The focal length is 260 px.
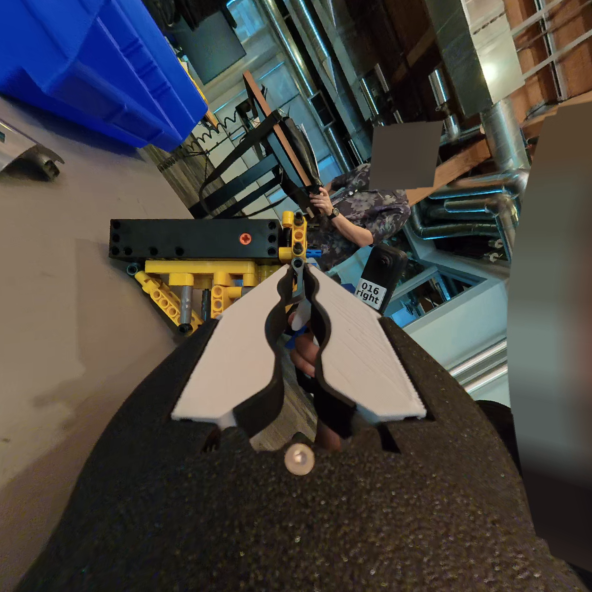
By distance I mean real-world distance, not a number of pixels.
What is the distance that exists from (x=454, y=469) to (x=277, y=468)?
0.121 feet

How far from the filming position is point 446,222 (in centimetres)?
349.2

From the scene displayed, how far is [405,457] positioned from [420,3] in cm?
436.4

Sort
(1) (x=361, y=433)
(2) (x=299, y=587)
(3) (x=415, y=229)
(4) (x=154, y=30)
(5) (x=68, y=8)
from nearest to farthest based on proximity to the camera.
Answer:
(2) (x=299, y=587)
(1) (x=361, y=433)
(5) (x=68, y=8)
(4) (x=154, y=30)
(3) (x=415, y=229)

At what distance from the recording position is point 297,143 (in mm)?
1300

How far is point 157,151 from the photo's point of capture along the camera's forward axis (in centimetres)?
308.5

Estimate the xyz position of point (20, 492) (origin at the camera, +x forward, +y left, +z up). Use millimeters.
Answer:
(79, 82, -59)

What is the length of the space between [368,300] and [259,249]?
0.218m

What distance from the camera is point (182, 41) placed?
4.537 meters

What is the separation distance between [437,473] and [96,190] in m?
0.263

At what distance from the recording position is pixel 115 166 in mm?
252

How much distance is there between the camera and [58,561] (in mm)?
44

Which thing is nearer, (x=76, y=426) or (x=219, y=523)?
(x=219, y=523)

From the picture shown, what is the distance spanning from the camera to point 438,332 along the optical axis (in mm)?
2803

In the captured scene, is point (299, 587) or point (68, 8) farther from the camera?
point (68, 8)

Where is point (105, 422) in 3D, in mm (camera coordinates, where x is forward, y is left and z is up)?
(112, 81, -54)

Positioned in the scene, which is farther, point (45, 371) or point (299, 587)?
point (45, 371)

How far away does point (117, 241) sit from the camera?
16.2 cm

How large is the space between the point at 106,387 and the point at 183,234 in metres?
0.089

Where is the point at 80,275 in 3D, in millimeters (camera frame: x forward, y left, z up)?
(143, 117, 11)

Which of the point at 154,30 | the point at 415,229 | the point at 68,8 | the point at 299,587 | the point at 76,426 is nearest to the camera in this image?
the point at 299,587

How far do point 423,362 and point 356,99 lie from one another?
16.990 ft

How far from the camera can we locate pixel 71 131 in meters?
0.216
